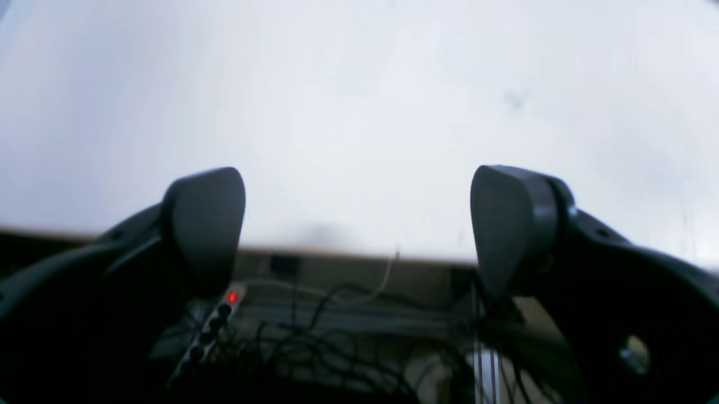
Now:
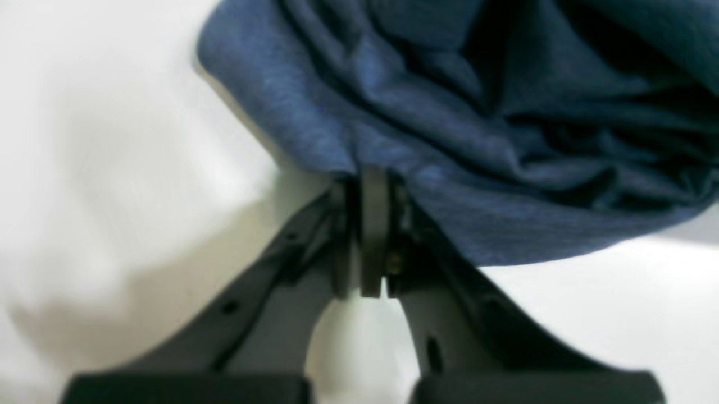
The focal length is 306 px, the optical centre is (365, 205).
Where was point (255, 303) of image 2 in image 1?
on the gripper
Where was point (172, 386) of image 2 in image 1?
on the gripper
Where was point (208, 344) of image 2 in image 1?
on the gripper
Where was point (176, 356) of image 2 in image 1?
on the gripper
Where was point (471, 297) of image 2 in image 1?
on the gripper
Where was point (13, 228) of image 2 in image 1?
out of view
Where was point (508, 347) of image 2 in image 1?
on the gripper
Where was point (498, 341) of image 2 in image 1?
on the gripper
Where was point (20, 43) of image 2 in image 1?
out of view
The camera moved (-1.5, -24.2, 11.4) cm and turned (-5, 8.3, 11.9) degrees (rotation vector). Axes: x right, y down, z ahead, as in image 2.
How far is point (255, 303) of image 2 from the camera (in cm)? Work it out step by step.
In image 1: it moves with the camera, so can't triangulate
Depth by eye ≈ 6.2 cm
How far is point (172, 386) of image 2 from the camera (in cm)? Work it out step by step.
In image 1: it moves with the camera, so can't triangulate
Depth by eye ≈ 4.0 cm
